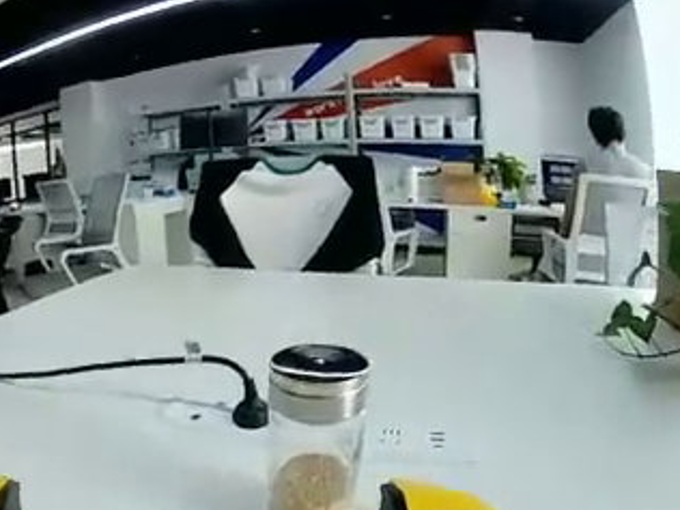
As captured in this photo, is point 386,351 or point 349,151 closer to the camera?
point 386,351

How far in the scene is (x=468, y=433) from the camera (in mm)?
370

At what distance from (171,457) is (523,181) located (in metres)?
2.920

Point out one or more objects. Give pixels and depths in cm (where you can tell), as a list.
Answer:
- black cable (80, 366)
- chrome-and-black cap (319, 377): 21.4 cm

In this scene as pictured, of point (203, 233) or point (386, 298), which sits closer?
point (386, 298)

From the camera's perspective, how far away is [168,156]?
5150 millimetres

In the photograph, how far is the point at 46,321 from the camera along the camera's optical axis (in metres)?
0.603

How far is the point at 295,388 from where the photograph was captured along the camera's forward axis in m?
0.209

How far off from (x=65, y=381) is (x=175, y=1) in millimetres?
3831

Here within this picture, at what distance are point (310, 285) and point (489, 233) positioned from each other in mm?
1909

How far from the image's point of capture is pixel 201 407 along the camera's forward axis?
398mm

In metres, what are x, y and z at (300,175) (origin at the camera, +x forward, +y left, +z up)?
(1.090, 0.092, 0.192)

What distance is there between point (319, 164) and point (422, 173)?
1881mm

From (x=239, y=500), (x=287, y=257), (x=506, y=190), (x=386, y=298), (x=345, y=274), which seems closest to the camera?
(x=239, y=500)

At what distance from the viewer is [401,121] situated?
4627mm

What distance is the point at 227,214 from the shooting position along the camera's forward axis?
107.6 centimetres

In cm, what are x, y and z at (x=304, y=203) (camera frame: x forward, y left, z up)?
(106.9, 8.2, 12.1)

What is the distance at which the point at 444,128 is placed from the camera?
451.6cm
